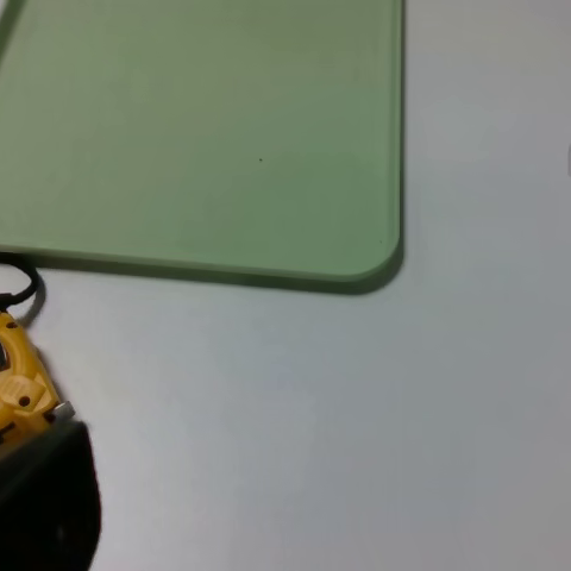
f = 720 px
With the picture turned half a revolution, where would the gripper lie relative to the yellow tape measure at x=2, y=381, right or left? Left
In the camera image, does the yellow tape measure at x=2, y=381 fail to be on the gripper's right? Yes
